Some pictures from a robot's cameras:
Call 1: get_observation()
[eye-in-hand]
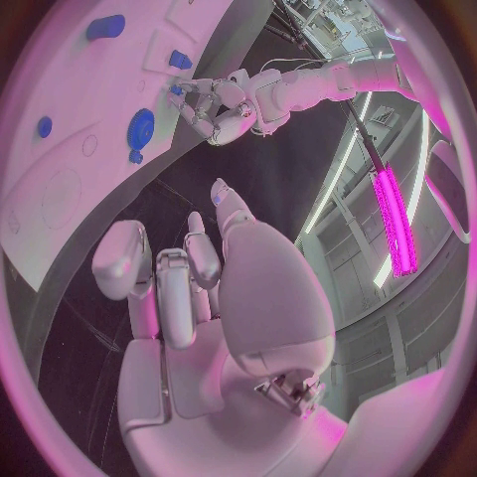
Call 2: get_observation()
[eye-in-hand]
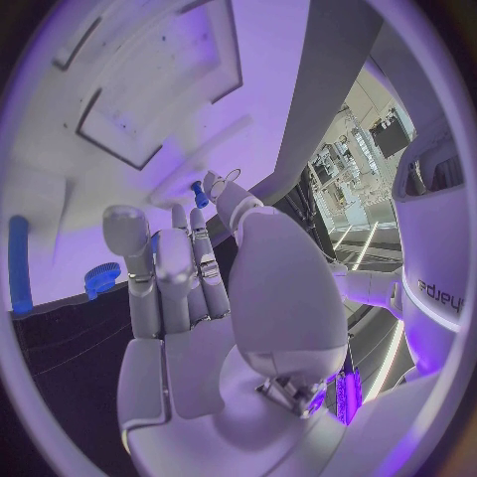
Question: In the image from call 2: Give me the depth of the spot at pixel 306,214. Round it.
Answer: about 65 centimetres

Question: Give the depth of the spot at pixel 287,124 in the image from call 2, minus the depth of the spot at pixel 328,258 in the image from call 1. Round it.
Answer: -226 centimetres

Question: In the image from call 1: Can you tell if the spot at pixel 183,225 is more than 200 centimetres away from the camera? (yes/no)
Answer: no

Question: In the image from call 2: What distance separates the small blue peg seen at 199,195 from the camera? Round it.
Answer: about 12 centimetres

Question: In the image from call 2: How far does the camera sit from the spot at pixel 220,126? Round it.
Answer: about 9 centimetres

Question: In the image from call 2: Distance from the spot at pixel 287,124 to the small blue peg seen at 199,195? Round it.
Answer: about 13 centimetres

